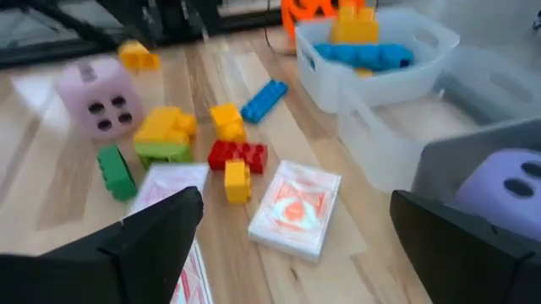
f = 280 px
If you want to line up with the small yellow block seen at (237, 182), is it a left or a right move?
left
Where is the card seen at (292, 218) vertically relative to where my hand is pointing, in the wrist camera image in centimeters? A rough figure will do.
down 9 cm
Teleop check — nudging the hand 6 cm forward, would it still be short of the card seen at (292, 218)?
yes
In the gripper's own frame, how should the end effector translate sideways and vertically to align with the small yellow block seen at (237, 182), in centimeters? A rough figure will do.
left 4 cm, then down 7 cm
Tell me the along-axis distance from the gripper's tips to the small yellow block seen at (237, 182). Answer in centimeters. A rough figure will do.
15 cm
